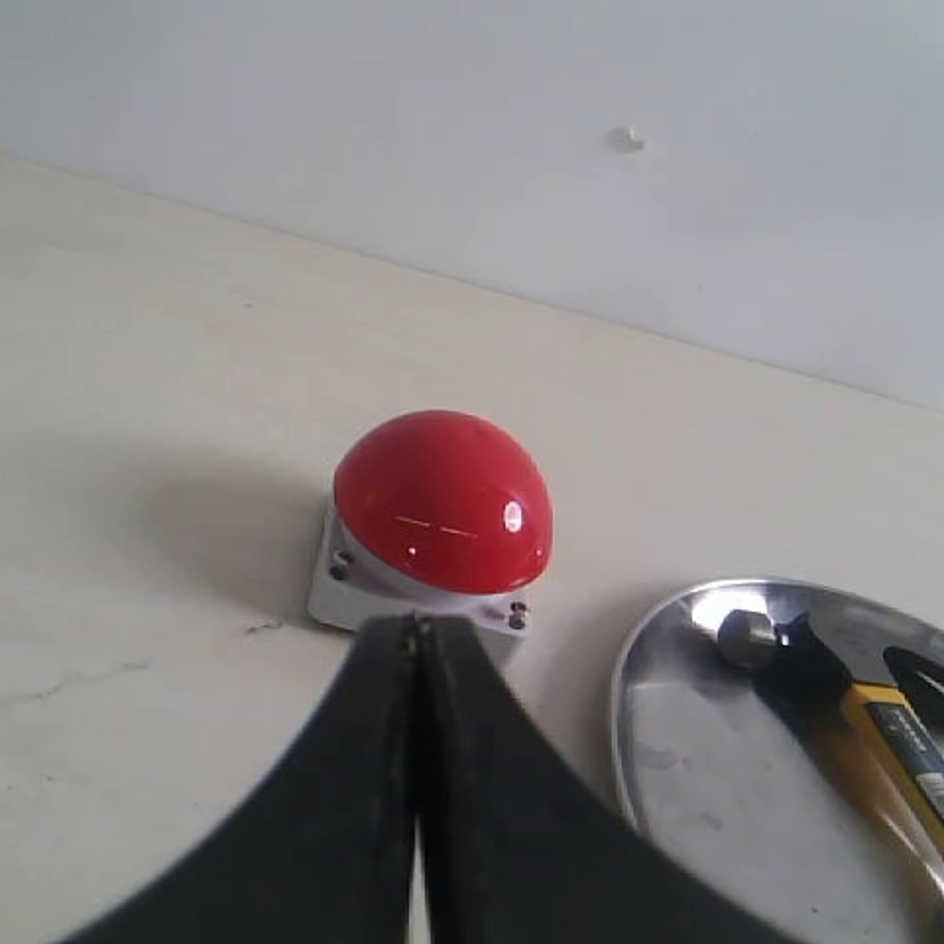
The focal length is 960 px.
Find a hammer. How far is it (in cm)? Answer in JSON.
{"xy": [887, 744], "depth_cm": 37.0}
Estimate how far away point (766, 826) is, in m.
0.357
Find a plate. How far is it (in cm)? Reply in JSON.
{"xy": [710, 760], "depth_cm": 37.3}
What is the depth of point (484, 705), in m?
0.092
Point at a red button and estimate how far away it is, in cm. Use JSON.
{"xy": [443, 504], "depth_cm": 34.9}
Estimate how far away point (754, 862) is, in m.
0.343
